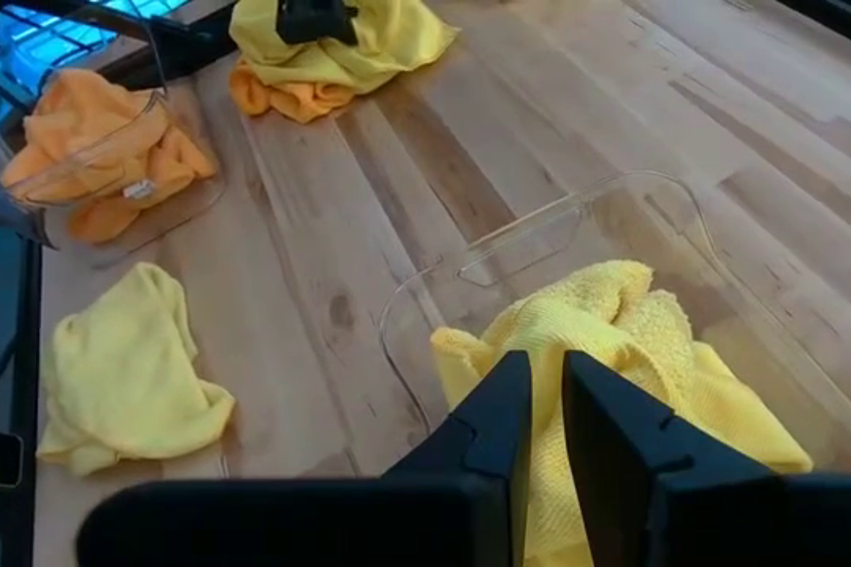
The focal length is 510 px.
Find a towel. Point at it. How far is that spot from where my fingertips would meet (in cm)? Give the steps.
Where the fingertips would meet: pixel (551, 370), depth ≈ 10.9 cm
Towel: pixel (148, 163), depth ≈ 46.4 cm
Ahead = object depth − fingertip depth = 46.4 − 10.9 = 35.5 cm
Right of the fingertips ≈ -33.4 cm
Down from the fingertips ≈ -13.0 cm
Straight-line distance = √(ahead² + right² + down²) = √(35.5² + (-33.4)² + (-13.0)²) = 50.4 cm
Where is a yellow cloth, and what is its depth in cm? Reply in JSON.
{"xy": [134, 408], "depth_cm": 35.4}
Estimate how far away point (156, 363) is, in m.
0.374
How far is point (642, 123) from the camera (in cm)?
42.7
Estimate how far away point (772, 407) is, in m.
0.293
